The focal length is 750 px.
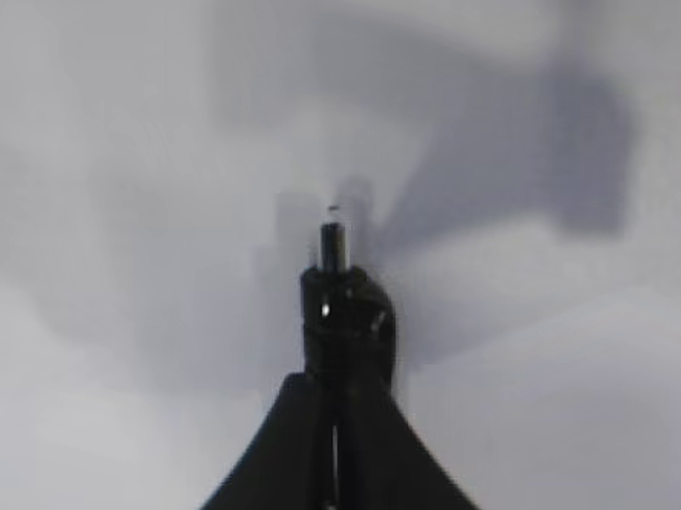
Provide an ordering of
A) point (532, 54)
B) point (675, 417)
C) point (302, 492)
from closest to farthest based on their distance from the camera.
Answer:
point (302, 492) → point (532, 54) → point (675, 417)

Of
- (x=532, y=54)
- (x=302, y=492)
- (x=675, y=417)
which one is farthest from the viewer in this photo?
(x=675, y=417)

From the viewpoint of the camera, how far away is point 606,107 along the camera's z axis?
120 mm

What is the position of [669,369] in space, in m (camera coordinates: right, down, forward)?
(0.059, 0.021, 0.138)

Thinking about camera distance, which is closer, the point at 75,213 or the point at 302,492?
the point at 302,492

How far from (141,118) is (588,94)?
0.07m

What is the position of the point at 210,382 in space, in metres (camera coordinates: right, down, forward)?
(-0.024, 0.024, 0.142)

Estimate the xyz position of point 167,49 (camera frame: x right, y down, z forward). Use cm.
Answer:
(-2.7, -3.2, 11.8)

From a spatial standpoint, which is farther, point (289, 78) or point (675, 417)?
point (675, 417)

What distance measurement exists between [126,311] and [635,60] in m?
0.10

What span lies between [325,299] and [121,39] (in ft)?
0.17

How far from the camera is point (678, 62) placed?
4.60 inches

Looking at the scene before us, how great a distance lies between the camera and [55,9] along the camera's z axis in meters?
0.12

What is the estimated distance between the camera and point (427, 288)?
0.436ft

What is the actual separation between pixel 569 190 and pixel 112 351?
3.40 inches

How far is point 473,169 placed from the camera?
0.12m

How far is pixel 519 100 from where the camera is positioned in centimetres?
12.0

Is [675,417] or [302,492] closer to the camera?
[302,492]

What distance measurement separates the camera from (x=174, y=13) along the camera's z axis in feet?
0.38

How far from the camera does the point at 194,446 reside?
0.484 ft

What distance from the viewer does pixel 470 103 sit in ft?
0.39

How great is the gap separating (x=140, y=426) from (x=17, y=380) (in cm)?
2.4

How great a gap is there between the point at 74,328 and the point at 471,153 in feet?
0.26
